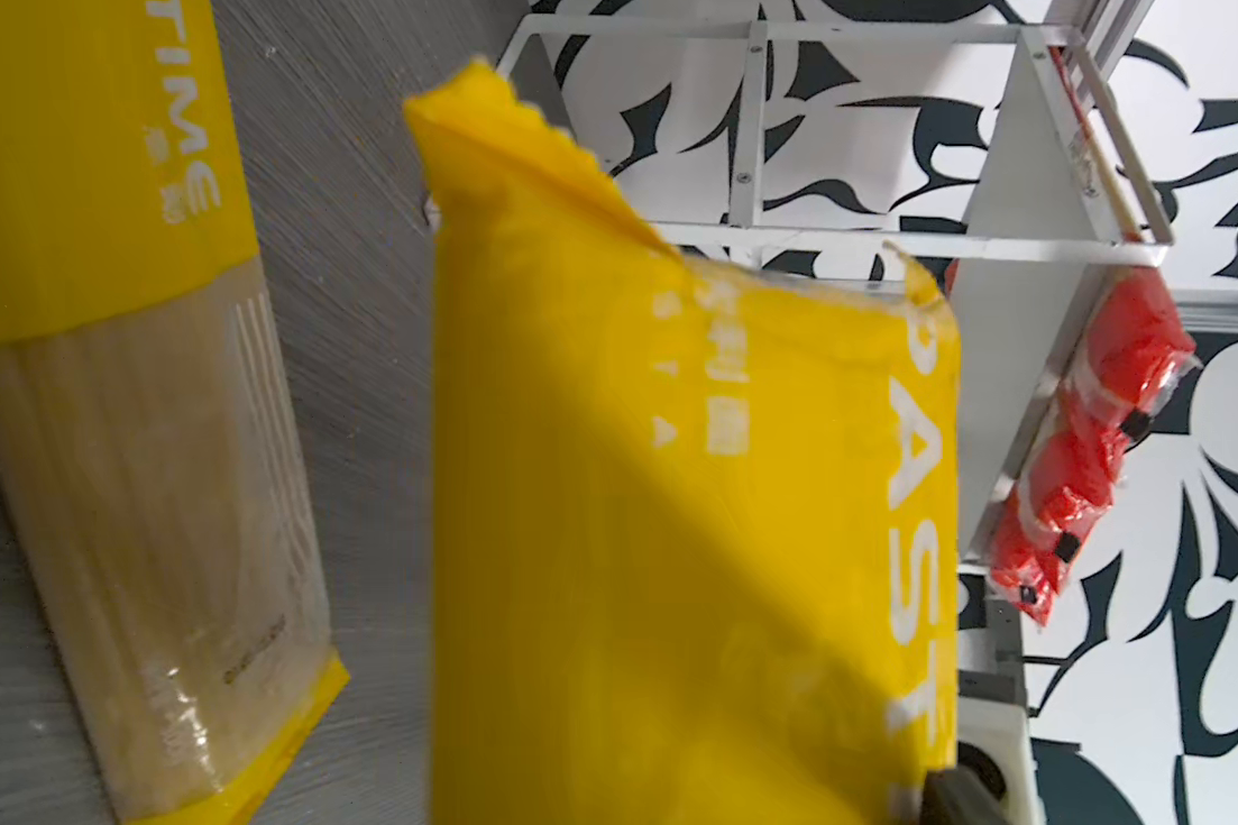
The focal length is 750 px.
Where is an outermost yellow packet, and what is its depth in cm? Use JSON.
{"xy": [696, 607], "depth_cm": 7.4}
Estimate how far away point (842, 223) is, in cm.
84.1
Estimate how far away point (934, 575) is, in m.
0.089
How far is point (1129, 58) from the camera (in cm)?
59.2
